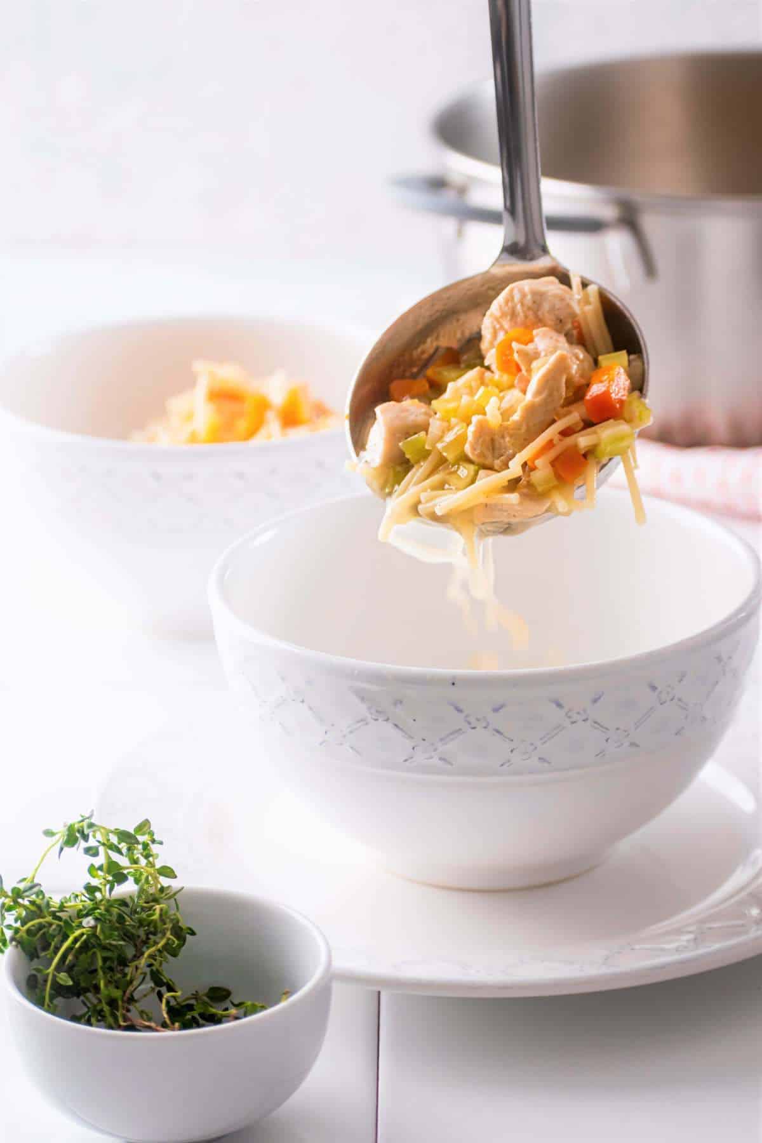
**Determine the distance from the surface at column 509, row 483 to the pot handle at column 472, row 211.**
24.0 centimetres

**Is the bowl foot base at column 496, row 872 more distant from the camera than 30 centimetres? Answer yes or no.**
Yes

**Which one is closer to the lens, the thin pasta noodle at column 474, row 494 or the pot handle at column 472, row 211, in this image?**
The thin pasta noodle

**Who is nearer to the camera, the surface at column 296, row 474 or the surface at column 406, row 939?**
The surface at column 406, row 939

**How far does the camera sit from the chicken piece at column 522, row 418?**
63.9 centimetres

